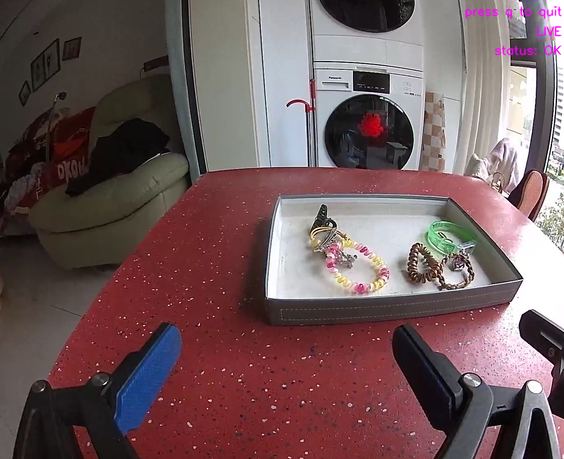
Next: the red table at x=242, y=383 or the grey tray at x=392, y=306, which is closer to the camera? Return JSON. {"result": "red table"}
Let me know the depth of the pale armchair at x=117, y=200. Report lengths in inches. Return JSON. {"result_in": 35.2}
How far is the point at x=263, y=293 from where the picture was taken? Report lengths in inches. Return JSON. {"result_in": 10.4}
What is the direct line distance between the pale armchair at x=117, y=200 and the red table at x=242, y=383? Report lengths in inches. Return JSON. {"result_in": 39.2}
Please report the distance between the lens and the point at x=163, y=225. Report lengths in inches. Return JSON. {"result_in": 16.4}
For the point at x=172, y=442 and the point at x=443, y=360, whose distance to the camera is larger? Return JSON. {"result": "point at x=172, y=442"}
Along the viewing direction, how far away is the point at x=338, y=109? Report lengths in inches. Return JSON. {"result_in": 47.7}
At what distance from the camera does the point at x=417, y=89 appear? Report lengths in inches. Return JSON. {"result_in": 42.2}
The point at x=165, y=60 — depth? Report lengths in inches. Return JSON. {"result_in": 60.9}
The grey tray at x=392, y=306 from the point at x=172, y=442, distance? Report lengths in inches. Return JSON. {"result_in": 8.5}
